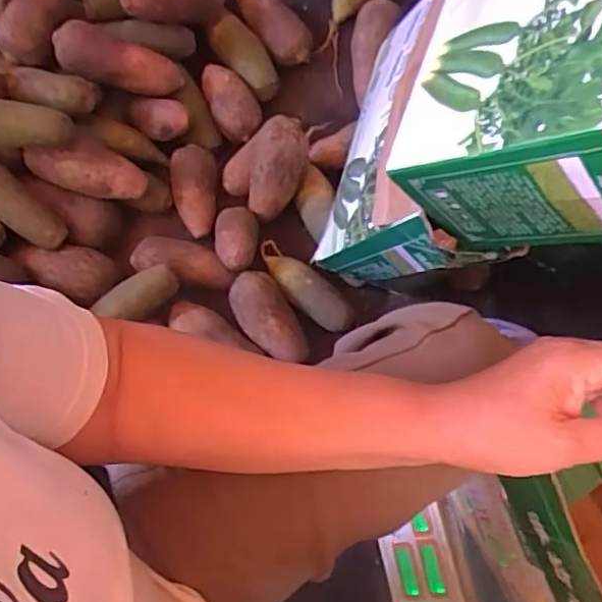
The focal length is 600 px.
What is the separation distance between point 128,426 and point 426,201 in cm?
32.5

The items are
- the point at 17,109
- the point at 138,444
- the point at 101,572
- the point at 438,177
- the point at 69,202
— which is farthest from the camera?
the point at 69,202

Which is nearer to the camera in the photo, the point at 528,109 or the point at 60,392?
the point at 60,392

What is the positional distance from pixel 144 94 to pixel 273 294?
0.312 m

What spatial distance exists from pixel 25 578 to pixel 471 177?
0.400m

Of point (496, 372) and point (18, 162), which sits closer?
point (496, 372)

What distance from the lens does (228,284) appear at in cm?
79.1

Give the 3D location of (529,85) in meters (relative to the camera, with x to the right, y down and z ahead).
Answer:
(0.163, -0.154, 0.435)

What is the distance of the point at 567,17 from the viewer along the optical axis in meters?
0.427

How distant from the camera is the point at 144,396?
351 mm

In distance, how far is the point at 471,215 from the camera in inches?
21.07

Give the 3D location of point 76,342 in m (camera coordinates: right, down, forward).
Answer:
(-0.125, 0.023, 0.334)

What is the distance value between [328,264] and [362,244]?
8.9 centimetres

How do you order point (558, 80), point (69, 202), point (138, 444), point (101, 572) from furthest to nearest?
point (69, 202)
point (558, 80)
point (138, 444)
point (101, 572)

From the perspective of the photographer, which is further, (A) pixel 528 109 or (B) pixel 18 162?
(B) pixel 18 162

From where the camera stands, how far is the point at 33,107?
701mm

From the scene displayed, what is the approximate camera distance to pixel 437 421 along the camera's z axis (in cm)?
30.7

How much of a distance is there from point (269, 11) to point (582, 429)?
76.8 cm

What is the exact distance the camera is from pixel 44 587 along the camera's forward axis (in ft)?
0.856

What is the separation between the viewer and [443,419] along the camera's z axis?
1.004ft

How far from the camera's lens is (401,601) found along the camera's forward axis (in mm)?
725

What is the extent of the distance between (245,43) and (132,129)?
0.208 m

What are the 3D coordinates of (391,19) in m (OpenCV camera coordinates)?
(0.130, -0.403, 0.875)
